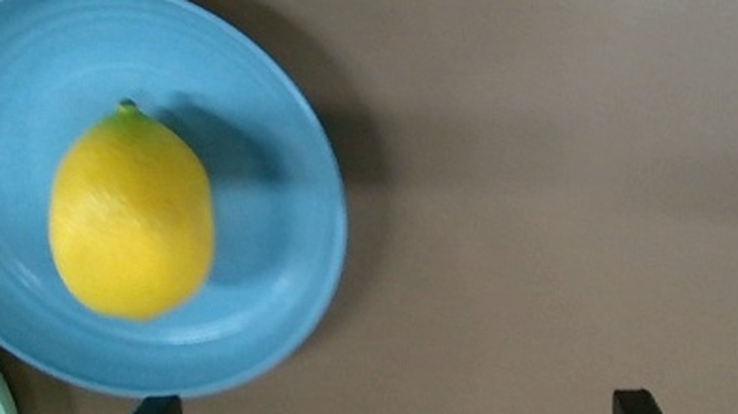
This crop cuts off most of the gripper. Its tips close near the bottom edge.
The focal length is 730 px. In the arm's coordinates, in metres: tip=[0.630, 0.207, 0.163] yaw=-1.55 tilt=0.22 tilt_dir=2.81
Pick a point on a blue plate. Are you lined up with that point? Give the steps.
Blue plate: at (36, 63)
Going straight down, the gripper lands at: (449, 151)
Gap right in the image ≈ -0.176 m
Gap up in the image ≈ 0.042 m
Image right, in the arm's axes = (cos(yaw), sin(yaw)) = (cos(-1.55), sin(-1.55)) = (0.021, -1.000)
Image up, in the arm's axes = (-sin(yaw), cos(yaw)) = (1.000, 0.021)
Move = gap right · image right + gap up · image up = -0.176 · (0.021, -1.000) + 0.042 · (1.000, 0.021) = (0.038, 0.177) m
Goal = tip + move = (0.630, 0.207) + (0.038, 0.177) = (0.668, 0.384) m
Distance to move = √(0.038² + 0.177²) = 0.181 m
Lined up (within 0.02 m)? 0.181 ≥ 0.02, so no
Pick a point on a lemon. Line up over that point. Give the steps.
Lemon: at (132, 213)
Going straight down, the gripper lands at: (449, 151)
Gap right in the image ≈ -0.118 m
Gap up in the image ≈ -0.007 m
Image right, in the arm's axes = (cos(yaw), sin(yaw)) = (cos(-1.55), sin(-1.55)) = (0.021, -1.000)
Image up, in the arm's axes = (-sin(yaw), cos(yaw)) = (1.000, 0.021)
Move = gap right · image right + gap up · image up = -0.118 · (0.021, -1.000) + (-0.007) · (1.000, 0.021) = (-0.009, 0.118) m
Goal = tip + move = (0.630, 0.207) + (-0.009, 0.118) = (0.621, 0.325) m
Distance to move = √((-0.009)² + 0.118²) = 0.118 m
Lined up before the move (within 0.02 m)? 0.118 ≥ 0.02, so no
